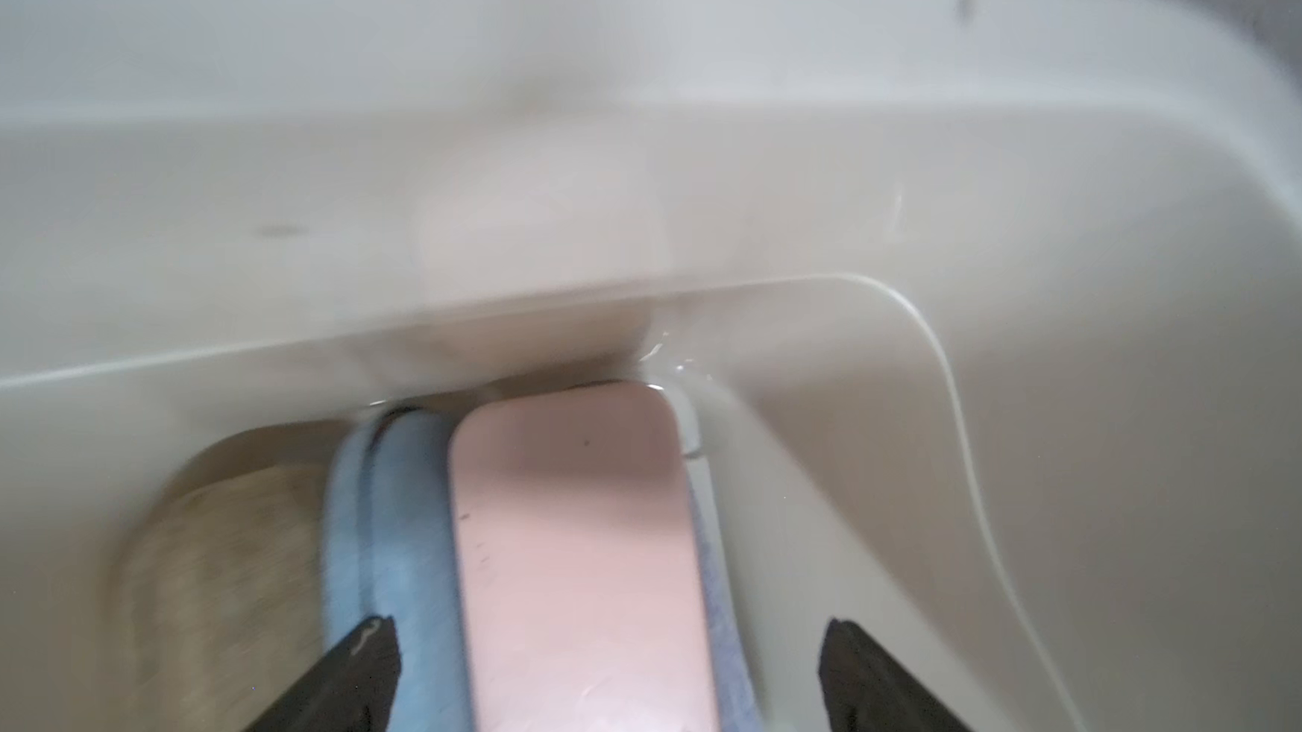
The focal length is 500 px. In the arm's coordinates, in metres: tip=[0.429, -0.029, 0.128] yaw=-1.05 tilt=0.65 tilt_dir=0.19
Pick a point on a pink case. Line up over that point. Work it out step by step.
Pink case: pixel (580, 566)
Spot straight below the gripper: (582, 578)
Gap right in the image ~ 0.000 m
Gap up in the image ~ 0.002 m
Image right, in the arm's axes = (cos(yaw), sin(yaw)) = (cos(-1.05), sin(-1.05)) = (0.498, -0.867)
Image up, in the arm's axes = (-sin(yaw), cos(yaw)) = (0.867, 0.498)
Move = gap right * image right + gap up * image up = 0.000 * (0.498, -0.867) + 0.002 * (0.867, 0.498) = (0.002, 0.001) m
Goal = tip + move = (0.429, -0.029) + (0.002, 0.001) = (0.431, -0.028) m
Length of the move = sqrt(0.002**2 + 0.001**2) = 0.002 m
Lined up before moving (within 0.02 m)? 0.002 < 0.02, so yes
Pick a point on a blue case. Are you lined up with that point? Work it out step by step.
Blue case: pixel (395, 528)
Spot straight below the gripper: (582, 578)
Gap right in the image ~ -0.048 m
Gap up in the image ~ 0.014 m
Image right, in the arm's axes = (cos(yaw), sin(yaw)) = (cos(-1.05), sin(-1.05)) = (0.498, -0.867)
Image up, in the arm's axes = (-sin(yaw), cos(yaw)) = (0.867, 0.498)
Move = gap right * image right + gap up * image up = -0.048 * (0.498, -0.867) + 0.014 * (0.867, 0.498) = (-0.012, 0.049) m
Goal = tip + move = (0.429, -0.029) + (-0.012, 0.049) = (0.417, 0.020) m
Length of the move = sqrt((-0.012)**2 + 0.049**2) = 0.050 m
Lined up (within 0.02 m)? 0.050 >= 0.02, so no
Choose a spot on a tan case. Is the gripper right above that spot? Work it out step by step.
Tan case: pixel (221, 551)
Spot straight below the gripper: (582, 578)
Gap right in the image ~ -0.090 m
Gap up in the image ~ 0.009 m
Image right, in the arm's axes = (cos(yaw), sin(yaw)) = (cos(-1.05), sin(-1.05)) = (0.498, -0.867)
Image up, in the arm's axes = (-sin(yaw), cos(yaw)) = (0.867, 0.498)
Move = gap right * image right + gap up * image up = -0.090 * (0.498, -0.867) + 0.009 * (0.867, 0.498) = (-0.037, 0.083) m
Goal = tip + move = (0.429, -0.029) + (-0.037, 0.083) = (0.392, 0.054) m
Length of the move = sqrt((-0.037)**2 + 0.083**2) = 0.091 m
Lined up (within 0.02 m)? 0.091 >= 0.02, so no
